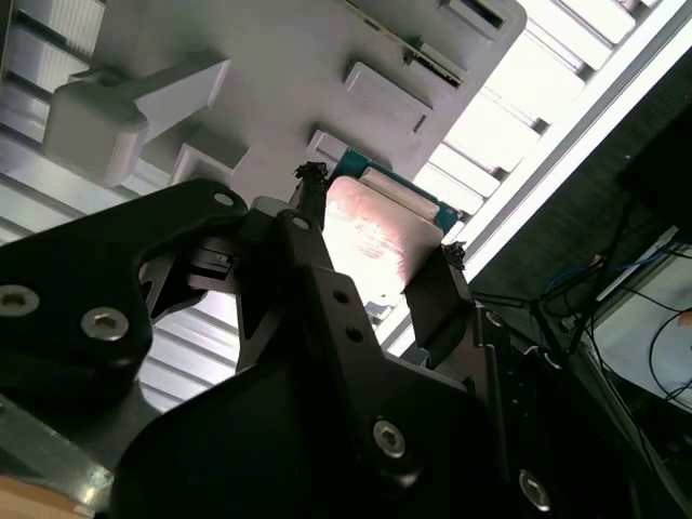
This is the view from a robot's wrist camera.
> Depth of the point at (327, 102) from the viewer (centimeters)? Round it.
28 cm.
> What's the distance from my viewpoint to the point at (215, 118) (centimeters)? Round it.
28 cm.
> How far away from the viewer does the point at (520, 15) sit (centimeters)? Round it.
24 cm.
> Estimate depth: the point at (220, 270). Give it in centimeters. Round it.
11 cm.
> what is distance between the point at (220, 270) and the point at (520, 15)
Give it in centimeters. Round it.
24 cm.
